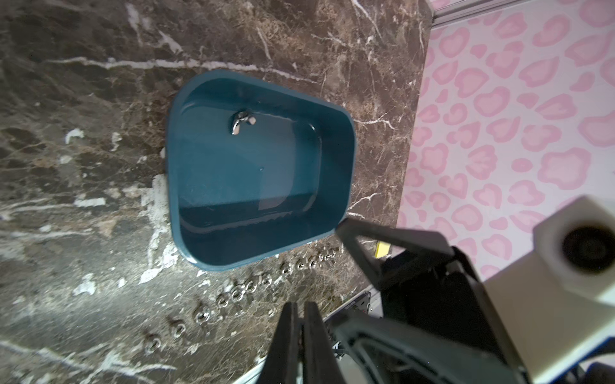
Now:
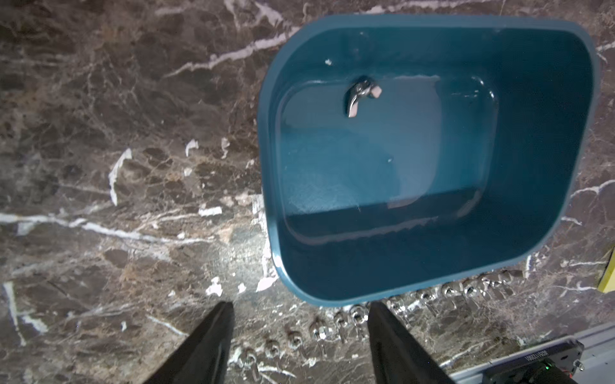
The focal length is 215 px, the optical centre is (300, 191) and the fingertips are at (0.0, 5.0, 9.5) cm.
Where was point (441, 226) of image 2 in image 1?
[294, 217]
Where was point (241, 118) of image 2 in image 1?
[136, 118]
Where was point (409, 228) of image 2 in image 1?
[274, 219]
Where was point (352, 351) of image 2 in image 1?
[231, 329]
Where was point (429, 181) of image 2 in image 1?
[286, 187]
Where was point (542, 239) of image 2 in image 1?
[340, 220]
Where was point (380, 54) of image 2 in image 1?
[255, 98]
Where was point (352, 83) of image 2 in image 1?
[235, 111]
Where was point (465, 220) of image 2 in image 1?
[307, 213]
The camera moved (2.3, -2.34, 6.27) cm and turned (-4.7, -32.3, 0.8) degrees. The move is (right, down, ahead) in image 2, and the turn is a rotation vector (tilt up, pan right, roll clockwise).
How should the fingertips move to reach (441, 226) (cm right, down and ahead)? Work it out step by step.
In image 1: (294, 217)
Lens distortion: small
Without the rotation = (294, 217) rotated by (4.7, 32.3, -0.8) degrees = (428, 201)
Disparity in y = 201 − 226 = -25 px
Pixels from centre = 201 − 191 = 10 px
Depth = (focal length × move down − pixels from centre × move ahead) / disparity = (215 × (-2.34) − 10 × 6.27) / (-25) = (-503.1 − 62.7) / (-25) = -565.8 / (-25) = 22.6 cm
Right of the camera ≈ 14.9 cm
Down from the camera ≈ 3.5 cm
Offset = (right, down, depth) − fingertips = (14.9, 3.5, 22.6) − (0.0, 5.0, 9.5) = (14.9, -1.5, 13.1) cm
Is that point where the fingertips would close? no
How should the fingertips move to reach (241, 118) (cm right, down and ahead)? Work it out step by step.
In image 1: (136, 118)
Lens distortion: small
Without the rotation = (136, 118) rotated by (4.7, 32.3, -0.8) degrees = (278, 116)
Disparity in x = 278 − 241 = 37 px
Pixels from centre = 278 − 300 = -22 px
Depth = (focal length × move right − pixels from centre × move ahead) / disparity = (215 × 2.3 − (-22) × 6.27) / 37 = (494.5 − (-137.94)) / 37 = 632.44 / 37 = 17.1 cm
Right of the camera ≈ -4.7 cm
Down from the camera ≈ -5.4 cm
Offset = (right, down, depth) − fingertips = (-4.7, -5.4, 17.1) − (0.0, 5.0, 9.5) = (-4.7, -10.4, 7.6) cm
Is that point where the fingertips would close? no
